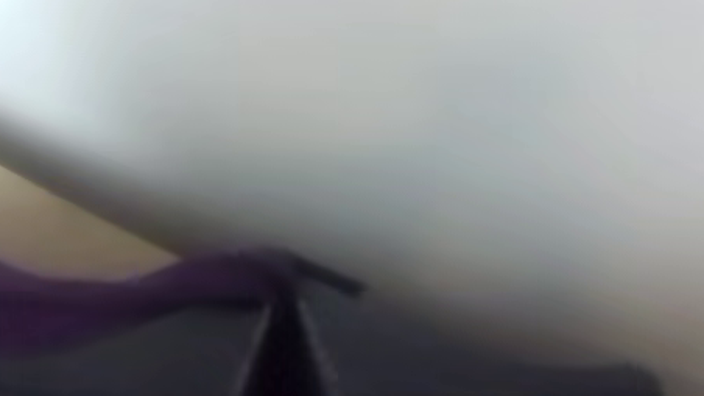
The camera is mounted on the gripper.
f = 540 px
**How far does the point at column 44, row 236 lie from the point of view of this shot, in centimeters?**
Roughly 35.9 centimeters.

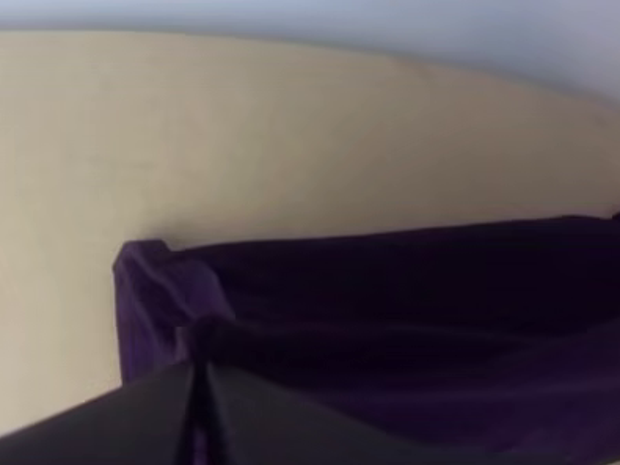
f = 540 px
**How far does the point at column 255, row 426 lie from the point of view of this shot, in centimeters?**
Roughly 6.5 centimeters.

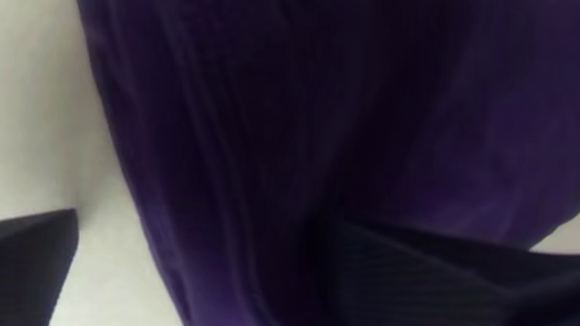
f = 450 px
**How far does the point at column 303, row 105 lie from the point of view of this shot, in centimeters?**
Roughly 11.8 centimeters.

